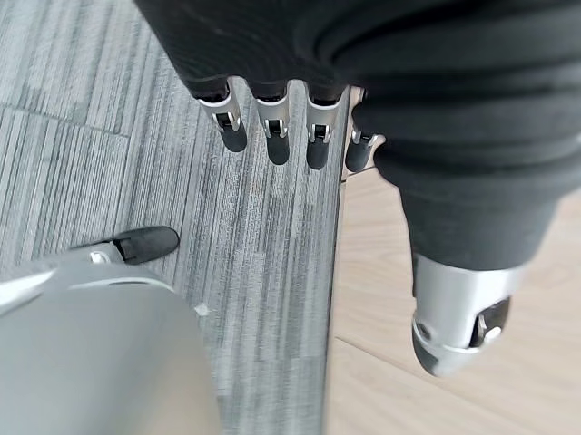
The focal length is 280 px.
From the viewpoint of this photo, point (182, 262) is 0.576m away.
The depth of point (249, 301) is 0.641m.
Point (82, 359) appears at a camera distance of 0.156m.
